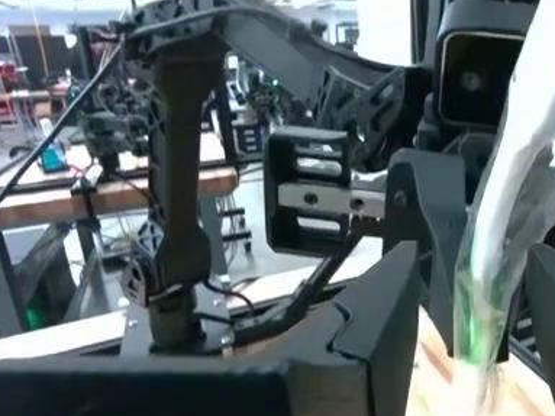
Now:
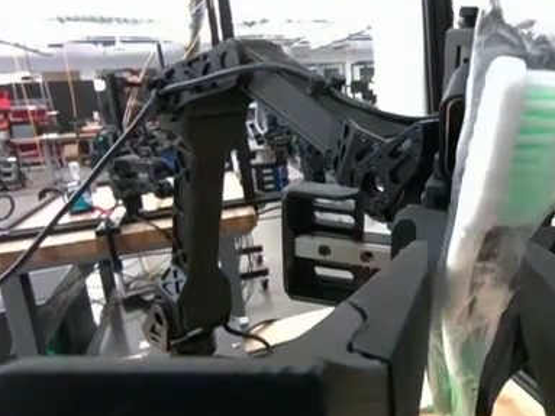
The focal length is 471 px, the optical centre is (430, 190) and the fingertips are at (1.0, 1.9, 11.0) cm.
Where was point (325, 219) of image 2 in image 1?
[309, 167]
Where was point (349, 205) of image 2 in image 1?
[336, 150]
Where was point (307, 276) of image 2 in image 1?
[291, 227]
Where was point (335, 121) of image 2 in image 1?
[315, 67]
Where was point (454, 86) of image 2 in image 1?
[451, 19]
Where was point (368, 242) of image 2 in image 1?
[358, 189]
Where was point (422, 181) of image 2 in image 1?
[412, 126]
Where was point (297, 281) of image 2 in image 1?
[281, 233]
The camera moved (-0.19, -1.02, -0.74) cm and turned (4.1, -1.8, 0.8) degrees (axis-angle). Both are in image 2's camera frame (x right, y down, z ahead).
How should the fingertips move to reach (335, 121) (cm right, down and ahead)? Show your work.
In image 1: (315, 67)
Lens distortion: small
Without the rotation = (315, 67) rotated by (-4.1, 1.8, -0.8) degrees = (331, 105)
Shift in y = 105 - 121 = -16 px
Pixels from centre = 105 - 190 = -85 px
Depth = (focal length * move down - pixels from centre * move ahead) / shift = (471 * (-1.02) - (-85) * (-0.74)) / (-16) = (-480.42 - 62.9) / (-16) = -543.32 / (-16) = 34.0 cm
Right of the camera = (x - centre x) * depth / focal length = (335 - 430) * 34.0 / 471 = -6.9 cm
Down from the camera = (y - centre y) * depth / focal length = (121 - 190) * 34.0 / 471 = -5.0 cm
Offset = (right, down, depth) - fingertips = (-6.9, -5.0, 34.0) - (1.0, 1.9, 11.0) = (-7.9, -6.9, 23.0) cm
If I closed now, would that point be between the fingertips? no
